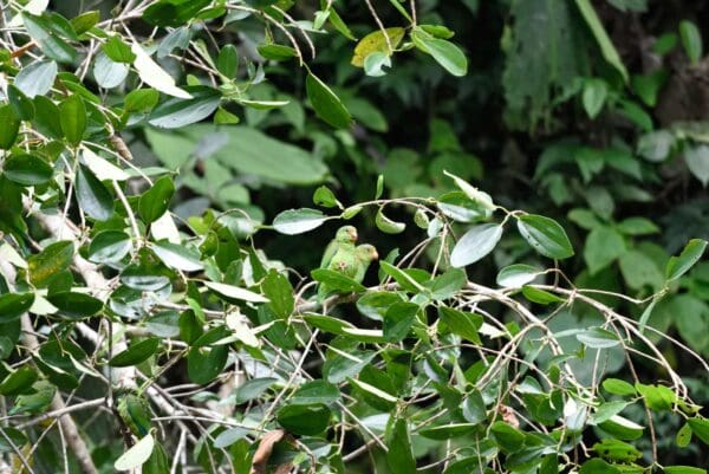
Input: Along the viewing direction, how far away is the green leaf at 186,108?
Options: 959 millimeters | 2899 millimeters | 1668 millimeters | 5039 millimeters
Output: 2899 millimeters
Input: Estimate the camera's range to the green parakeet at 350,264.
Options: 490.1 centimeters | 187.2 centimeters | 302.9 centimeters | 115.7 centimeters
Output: 302.9 centimeters
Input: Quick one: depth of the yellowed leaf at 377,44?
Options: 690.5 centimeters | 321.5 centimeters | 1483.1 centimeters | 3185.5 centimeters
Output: 321.5 centimeters
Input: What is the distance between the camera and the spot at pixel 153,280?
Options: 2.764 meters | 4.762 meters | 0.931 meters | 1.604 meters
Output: 2.764 meters
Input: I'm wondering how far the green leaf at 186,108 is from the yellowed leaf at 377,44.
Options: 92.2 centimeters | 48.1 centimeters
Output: 48.1 centimeters
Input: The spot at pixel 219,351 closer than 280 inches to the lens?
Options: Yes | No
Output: Yes
